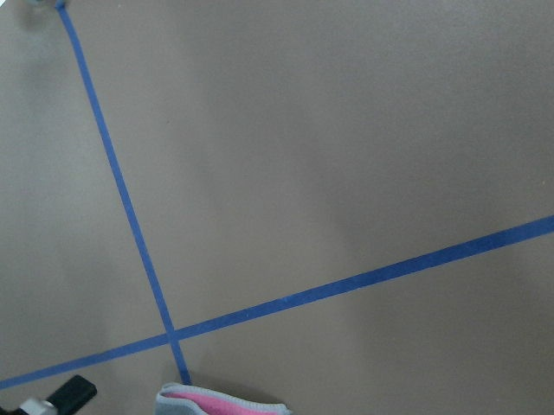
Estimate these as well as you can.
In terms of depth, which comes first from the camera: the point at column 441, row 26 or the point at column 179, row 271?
the point at column 441, row 26
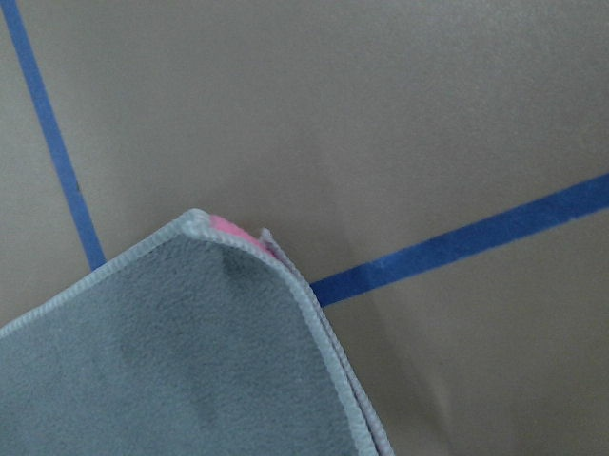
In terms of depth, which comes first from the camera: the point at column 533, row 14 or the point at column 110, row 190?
the point at column 533, row 14
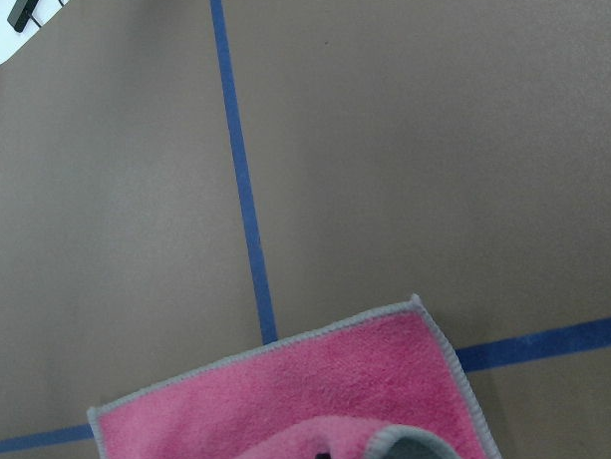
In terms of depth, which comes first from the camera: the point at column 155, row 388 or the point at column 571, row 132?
the point at column 571, row 132
